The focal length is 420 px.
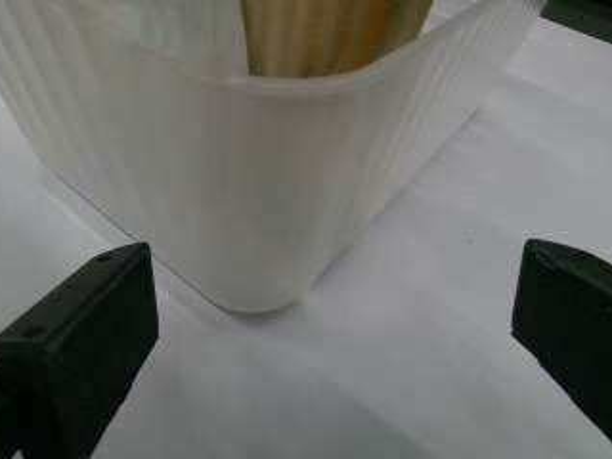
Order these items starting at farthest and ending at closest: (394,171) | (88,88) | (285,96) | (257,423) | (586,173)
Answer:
(586,173)
(394,171)
(257,423)
(88,88)
(285,96)

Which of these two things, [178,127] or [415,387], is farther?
[415,387]

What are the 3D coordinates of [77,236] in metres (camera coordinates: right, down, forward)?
(-0.083, 0.002, 0.149)

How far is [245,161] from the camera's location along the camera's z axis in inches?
3.20

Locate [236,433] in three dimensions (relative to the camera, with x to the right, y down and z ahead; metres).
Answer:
(-0.020, 0.058, 0.117)

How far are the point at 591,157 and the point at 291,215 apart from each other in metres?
0.227

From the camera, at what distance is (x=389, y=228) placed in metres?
0.178

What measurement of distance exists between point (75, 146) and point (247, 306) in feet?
0.238

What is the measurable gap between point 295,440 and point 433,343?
0.059 m

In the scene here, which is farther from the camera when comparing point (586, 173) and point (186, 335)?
point (586, 173)

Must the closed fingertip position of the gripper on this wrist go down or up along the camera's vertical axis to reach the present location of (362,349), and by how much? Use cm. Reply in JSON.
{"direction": "down", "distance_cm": 3.4}

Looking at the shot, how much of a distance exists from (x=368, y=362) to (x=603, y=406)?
0.074 m

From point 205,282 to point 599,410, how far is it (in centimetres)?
10.0

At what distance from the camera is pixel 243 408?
0.122m

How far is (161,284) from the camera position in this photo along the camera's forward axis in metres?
0.143

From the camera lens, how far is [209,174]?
0.288ft

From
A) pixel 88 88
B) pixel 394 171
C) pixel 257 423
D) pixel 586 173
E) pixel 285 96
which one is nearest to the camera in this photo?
pixel 285 96

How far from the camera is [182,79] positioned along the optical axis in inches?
2.80

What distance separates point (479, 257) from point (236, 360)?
11.0 cm

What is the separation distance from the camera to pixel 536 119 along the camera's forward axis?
10.23 inches

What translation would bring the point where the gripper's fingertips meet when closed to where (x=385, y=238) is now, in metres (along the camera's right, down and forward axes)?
(0.026, -0.003, 0.062)

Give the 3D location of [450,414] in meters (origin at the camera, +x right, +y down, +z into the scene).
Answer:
(0.045, 0.058, 0.131)

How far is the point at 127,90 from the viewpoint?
8.5cm

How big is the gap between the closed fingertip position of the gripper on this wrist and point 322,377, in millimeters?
45

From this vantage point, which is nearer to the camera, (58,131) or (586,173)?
(58,131)

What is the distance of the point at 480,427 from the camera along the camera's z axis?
0.427 feet

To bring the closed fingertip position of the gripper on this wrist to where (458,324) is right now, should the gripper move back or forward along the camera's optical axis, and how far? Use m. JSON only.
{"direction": "forward", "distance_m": 0.041}
